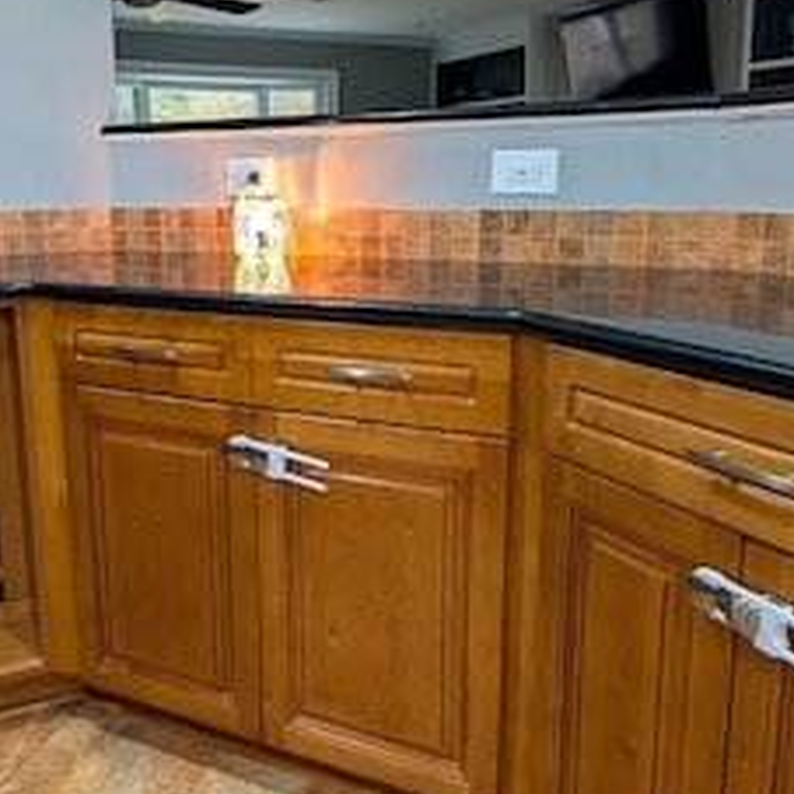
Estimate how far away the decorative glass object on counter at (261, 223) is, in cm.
177.6
